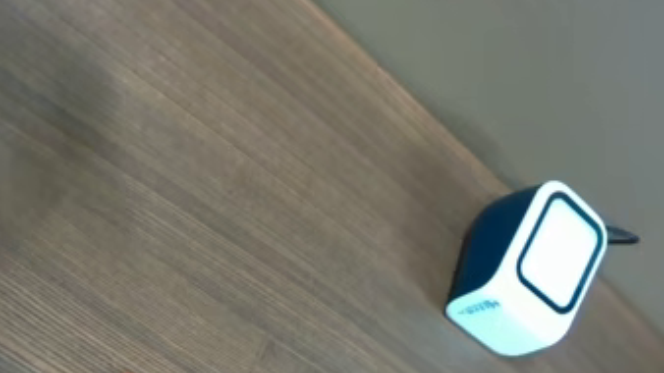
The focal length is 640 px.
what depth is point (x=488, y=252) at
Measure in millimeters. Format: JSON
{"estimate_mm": 527}
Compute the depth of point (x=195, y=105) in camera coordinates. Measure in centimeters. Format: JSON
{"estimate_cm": 44.7}
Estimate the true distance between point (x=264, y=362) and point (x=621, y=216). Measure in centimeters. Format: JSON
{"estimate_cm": 39.6}
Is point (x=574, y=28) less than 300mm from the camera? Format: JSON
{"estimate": false}
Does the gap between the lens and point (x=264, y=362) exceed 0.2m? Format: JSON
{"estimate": true}
